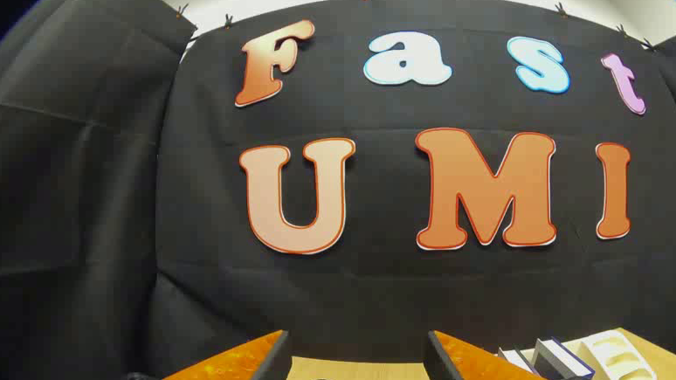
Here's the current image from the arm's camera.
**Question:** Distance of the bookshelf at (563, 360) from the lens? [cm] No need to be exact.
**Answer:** 22

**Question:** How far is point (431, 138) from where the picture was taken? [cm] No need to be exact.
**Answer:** 66

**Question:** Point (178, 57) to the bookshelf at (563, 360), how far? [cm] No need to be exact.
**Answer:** 150

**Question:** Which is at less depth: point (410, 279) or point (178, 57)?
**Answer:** point (410, 279)

